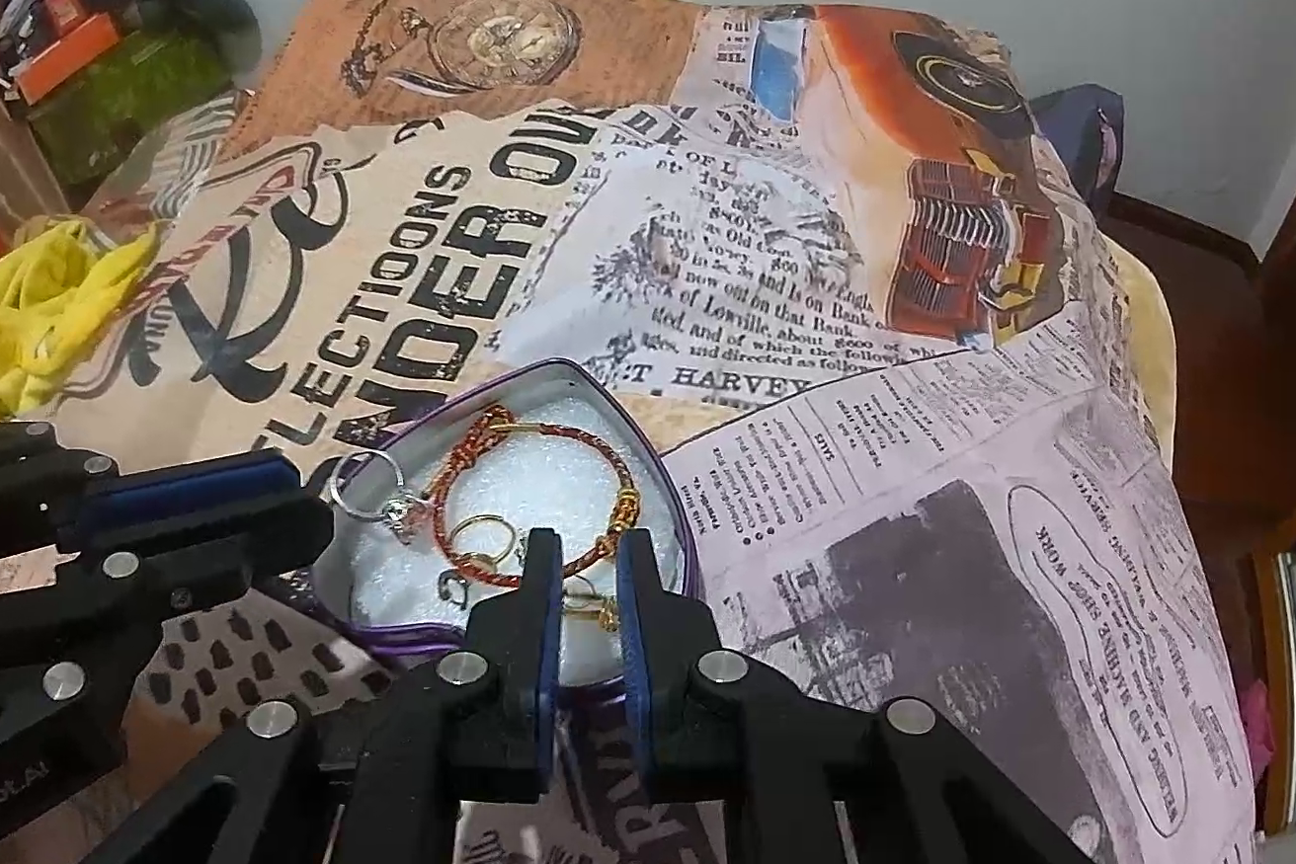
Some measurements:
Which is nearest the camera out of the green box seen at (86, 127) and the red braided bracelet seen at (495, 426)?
the red braided bracelet
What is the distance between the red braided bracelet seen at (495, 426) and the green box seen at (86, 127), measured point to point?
about 63.4in
